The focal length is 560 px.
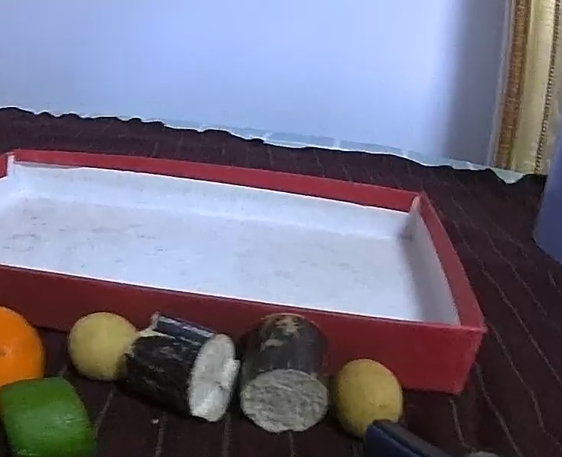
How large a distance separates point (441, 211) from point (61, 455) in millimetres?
402

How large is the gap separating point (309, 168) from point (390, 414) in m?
0.396

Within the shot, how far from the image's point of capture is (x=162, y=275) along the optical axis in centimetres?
31.0

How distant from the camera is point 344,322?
0.727ft

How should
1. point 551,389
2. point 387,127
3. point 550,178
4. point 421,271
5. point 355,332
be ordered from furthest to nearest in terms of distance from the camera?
point 387,127 > point 550,178 > point 421,271 > point 551,389 > point 355,332

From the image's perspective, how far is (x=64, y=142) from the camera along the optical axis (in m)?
0.594

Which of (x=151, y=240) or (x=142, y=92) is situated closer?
(x=151, y=240)

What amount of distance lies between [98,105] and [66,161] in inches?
29.23

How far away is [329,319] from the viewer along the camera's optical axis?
0.221 metres

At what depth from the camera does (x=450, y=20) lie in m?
0.872

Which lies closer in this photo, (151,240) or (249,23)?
(151,240)

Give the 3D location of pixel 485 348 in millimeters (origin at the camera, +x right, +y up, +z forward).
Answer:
(107, -59, 274)

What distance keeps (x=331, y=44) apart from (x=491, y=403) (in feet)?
2.668

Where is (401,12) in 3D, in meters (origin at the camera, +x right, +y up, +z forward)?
(0.212, 0.362, 0.892)

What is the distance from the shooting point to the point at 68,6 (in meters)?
1.048

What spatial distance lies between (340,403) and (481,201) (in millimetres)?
399

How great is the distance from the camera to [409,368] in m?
0.229

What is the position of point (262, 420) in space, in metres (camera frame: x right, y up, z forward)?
(-0.006, -0.070, 0.200)

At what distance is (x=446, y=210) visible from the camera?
19.51 inches

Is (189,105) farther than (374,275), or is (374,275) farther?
(189,105)

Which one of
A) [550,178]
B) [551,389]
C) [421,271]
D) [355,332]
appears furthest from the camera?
[550,178]

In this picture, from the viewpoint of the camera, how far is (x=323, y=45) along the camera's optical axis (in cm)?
94.8

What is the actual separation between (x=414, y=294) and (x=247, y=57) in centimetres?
76.3
